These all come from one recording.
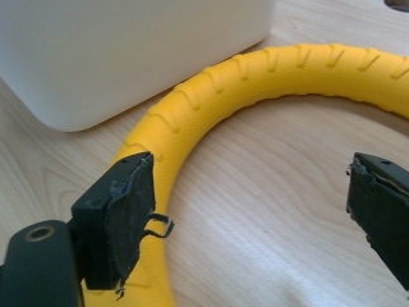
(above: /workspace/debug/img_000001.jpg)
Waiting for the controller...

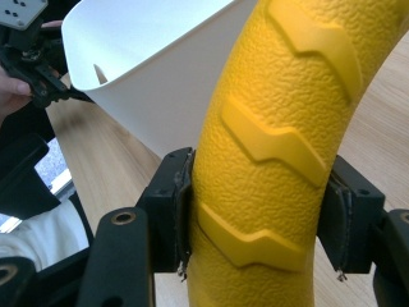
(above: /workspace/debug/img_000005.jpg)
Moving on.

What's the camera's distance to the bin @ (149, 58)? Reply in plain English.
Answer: Its depth is about 7.7 in.
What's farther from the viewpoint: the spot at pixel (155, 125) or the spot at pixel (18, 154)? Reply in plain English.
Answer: The spot at pixel (18, 154), it's more distant.
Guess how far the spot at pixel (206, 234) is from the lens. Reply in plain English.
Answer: It's roughly 3.0 in from the lens.
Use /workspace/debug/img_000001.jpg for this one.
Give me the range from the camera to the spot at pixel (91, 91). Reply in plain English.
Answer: I'd say 8.2 in.
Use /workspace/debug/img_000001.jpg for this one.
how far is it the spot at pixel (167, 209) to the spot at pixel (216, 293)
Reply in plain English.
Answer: Somewhere around 2.4 in.
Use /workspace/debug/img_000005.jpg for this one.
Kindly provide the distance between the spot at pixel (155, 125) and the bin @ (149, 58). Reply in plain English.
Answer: I'd say 2.4 in.
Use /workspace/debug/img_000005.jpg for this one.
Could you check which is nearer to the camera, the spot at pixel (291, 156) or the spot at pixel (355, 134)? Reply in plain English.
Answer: That's the spot at pixel (291, 156).
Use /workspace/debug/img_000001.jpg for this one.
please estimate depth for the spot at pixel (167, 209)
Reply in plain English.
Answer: Roughly 7.4 in.
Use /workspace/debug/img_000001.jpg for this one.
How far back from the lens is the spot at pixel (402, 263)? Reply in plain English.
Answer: Around 2.7 in.
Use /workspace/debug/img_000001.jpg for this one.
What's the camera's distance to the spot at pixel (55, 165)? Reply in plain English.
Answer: I'd estimate 8.7 in.
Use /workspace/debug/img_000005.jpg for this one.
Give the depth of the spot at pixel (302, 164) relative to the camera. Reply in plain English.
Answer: Roughly 2.6 in.
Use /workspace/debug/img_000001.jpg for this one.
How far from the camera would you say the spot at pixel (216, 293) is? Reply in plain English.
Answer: Looks like 6.0 in.
